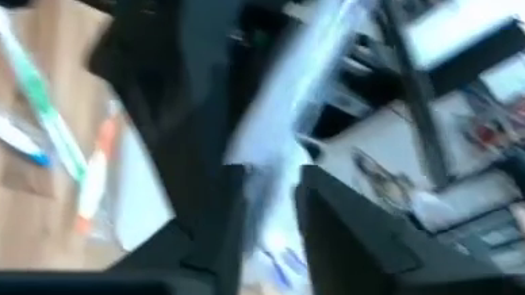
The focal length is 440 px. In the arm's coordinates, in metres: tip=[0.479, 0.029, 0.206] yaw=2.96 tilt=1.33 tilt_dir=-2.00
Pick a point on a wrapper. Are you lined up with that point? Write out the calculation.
Wrapper: pixel (320, 38)
Going straight down, the gripper lands: below the picture
Gap right in the picture ≈ -0.008 m
Gap up in the picture ≈ 0.029 m
Picture right, in the arm's axes = (cos(yaw), sin(yaw)) = (cos(2.96), sin(2.96)) = (-0.984, 0.181)
Picture up, in the arm's axes = (-sin(yaw), cos(yaw)) = (-0.181, -0.984)
Move = gap right · picture right + gap up · picture up = -0.008 · (-0.984, 0.181) + 0.029 · (-0.181, -0.984) = (0.003, -0.030) m
Target = tip + move = (0.479, 0.029) + (0.003, -0.030) = (0.482, -0.001) m
Length of the move = √(0.003² + (-0.030)²) = 0.030 m
Lined up (within 0.02 m)? 0.030 ≥ 0.02, so no
